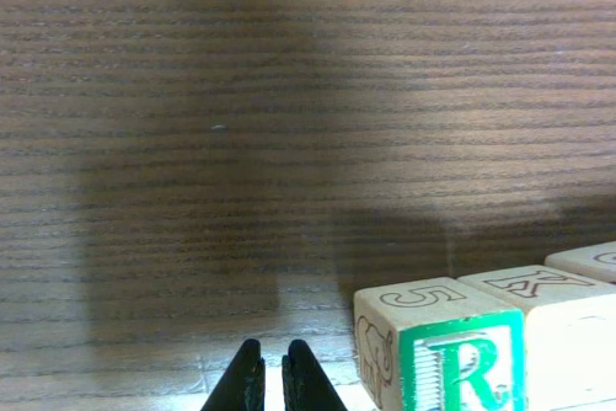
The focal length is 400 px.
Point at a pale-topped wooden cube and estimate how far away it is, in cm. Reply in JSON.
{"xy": [438, 332], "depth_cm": 8.6}
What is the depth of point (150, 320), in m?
0.108
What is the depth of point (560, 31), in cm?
11.4
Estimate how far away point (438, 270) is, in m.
0.117
